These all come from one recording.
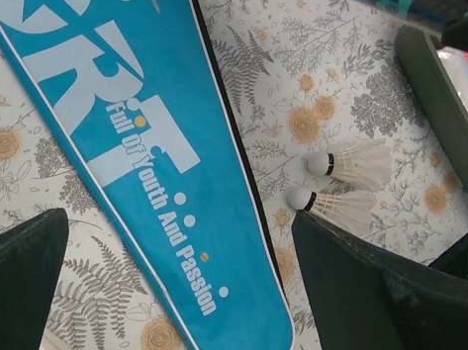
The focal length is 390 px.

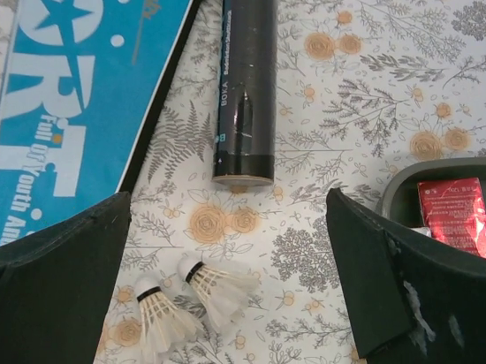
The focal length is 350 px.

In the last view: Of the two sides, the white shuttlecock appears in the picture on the left.
